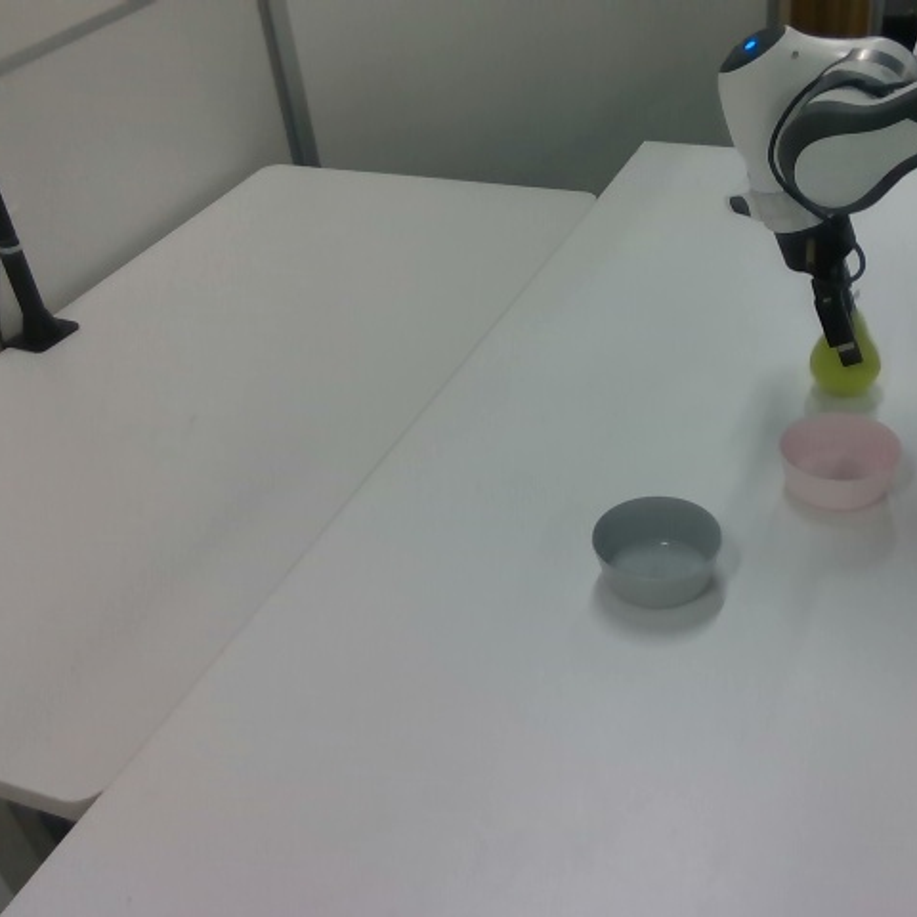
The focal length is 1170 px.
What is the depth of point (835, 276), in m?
1.174
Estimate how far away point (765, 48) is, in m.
1.039
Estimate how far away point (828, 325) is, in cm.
117.4
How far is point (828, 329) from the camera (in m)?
1.177
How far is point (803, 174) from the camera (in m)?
0.989
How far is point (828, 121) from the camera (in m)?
0.965
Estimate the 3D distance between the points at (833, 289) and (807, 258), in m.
0.045
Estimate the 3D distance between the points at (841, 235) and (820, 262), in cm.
3.3
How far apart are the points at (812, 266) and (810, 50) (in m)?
0.217
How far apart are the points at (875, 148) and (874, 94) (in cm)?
6.1
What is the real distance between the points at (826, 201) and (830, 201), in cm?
0.3
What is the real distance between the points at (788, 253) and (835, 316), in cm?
8.0
